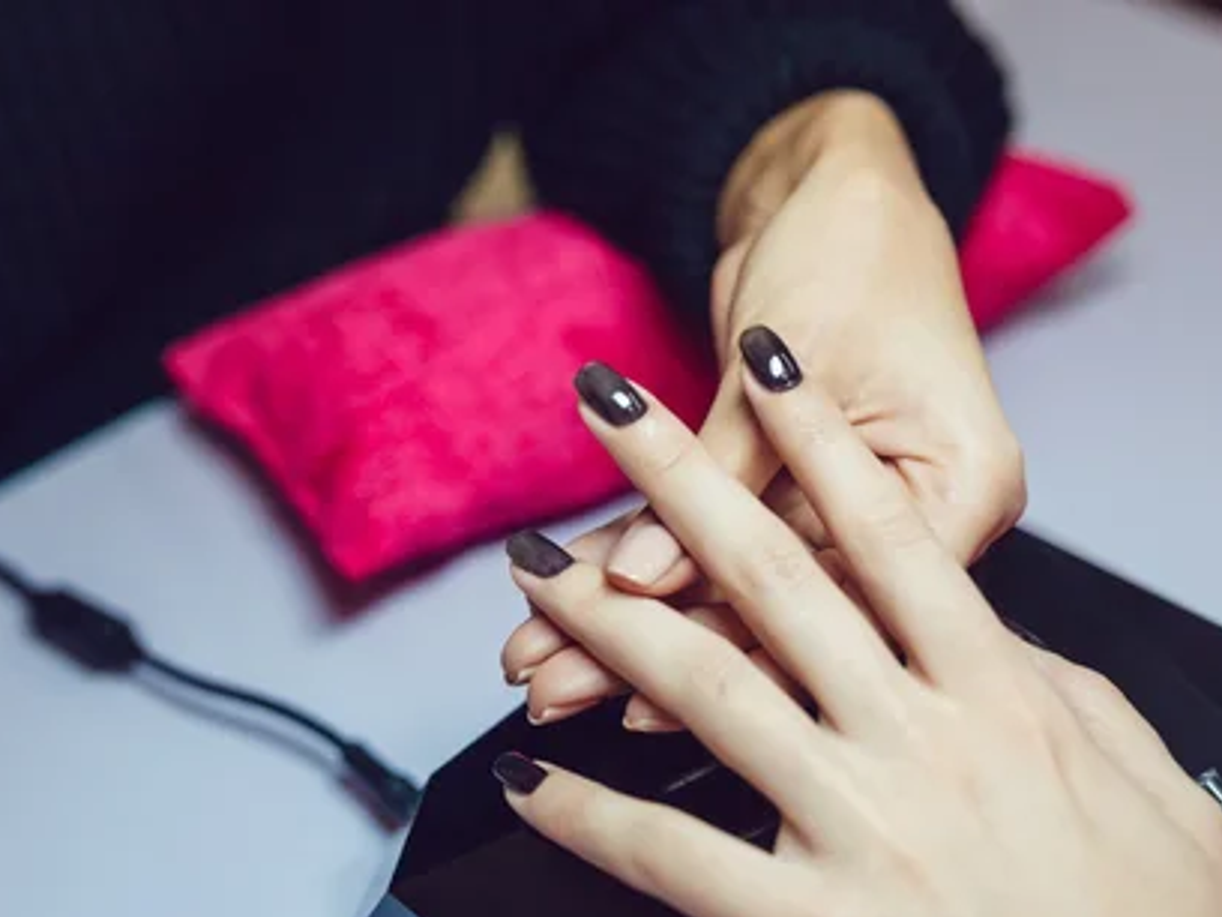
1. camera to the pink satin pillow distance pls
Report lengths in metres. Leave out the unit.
0.706
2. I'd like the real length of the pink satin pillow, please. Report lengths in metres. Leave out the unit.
0.264
